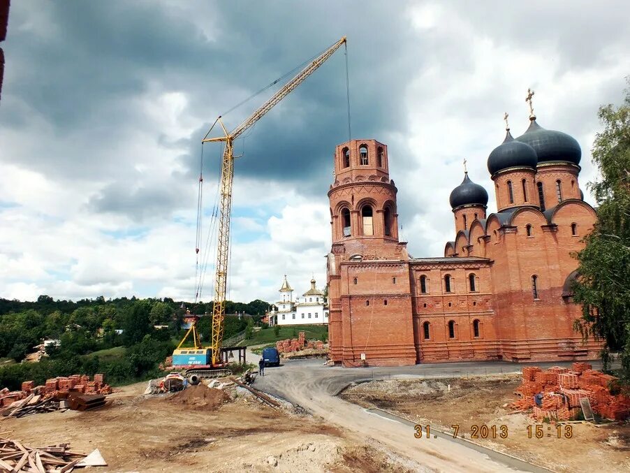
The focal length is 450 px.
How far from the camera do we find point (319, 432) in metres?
13.1

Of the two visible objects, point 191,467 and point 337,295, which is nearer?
point 191,467

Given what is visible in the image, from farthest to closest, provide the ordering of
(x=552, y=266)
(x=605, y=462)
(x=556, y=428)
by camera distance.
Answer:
(x=552, y=266) > (x=556, y=428) > (x=605, y=462)

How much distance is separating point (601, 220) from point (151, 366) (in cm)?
3204

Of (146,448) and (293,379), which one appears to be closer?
(146,448)

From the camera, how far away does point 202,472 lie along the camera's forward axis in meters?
9.84

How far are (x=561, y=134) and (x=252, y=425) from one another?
3171cm

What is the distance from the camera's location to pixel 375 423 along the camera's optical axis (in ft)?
46.9

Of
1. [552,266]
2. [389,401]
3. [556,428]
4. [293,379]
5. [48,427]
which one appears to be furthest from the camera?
[552,266]

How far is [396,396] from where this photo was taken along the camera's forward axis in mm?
19203

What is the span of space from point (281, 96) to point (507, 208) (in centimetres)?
1849

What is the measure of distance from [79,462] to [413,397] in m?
12.8

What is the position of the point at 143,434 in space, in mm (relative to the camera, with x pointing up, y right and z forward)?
(-6058, -5255, 13719)

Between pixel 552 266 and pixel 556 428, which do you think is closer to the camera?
pixel 556 428

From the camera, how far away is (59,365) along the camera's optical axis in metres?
34.4

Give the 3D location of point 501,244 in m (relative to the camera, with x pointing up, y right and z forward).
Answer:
(-0.53, 11.77, 28.30)

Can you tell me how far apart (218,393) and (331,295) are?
12.2m

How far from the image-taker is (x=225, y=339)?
63031 mm

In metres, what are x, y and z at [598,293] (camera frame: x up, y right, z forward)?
(-1.66, 8.29, 13.11)

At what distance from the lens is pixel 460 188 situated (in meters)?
38.1

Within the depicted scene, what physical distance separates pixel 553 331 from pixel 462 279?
6.01m

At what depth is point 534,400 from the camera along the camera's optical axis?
583 inches

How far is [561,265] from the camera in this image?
27.5 meters
